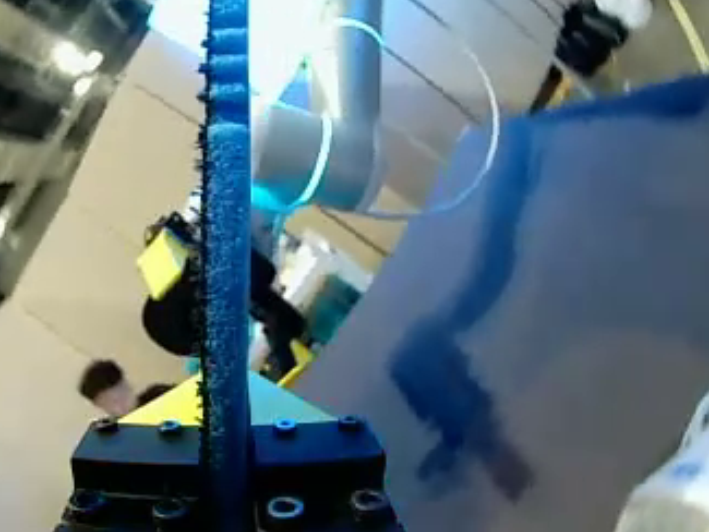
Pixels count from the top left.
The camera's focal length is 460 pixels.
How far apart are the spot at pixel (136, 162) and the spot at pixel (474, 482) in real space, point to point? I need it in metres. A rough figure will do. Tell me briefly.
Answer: Somewhere around 2.2m.
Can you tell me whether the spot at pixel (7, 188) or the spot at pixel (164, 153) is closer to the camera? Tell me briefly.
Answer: Closer: the spot at pixel (164, 153)
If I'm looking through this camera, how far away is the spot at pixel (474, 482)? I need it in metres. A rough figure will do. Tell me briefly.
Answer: It's 0.4m away.
